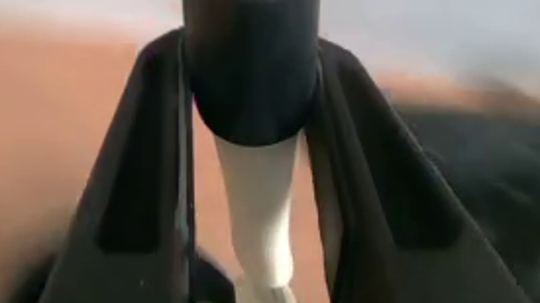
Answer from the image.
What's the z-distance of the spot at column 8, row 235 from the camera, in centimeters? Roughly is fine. 55
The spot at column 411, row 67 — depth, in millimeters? 1243
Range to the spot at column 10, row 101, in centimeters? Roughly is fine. 66
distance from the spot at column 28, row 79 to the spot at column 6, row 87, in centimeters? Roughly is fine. 3
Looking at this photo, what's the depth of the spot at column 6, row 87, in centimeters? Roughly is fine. 67
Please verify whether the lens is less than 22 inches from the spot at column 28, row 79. No
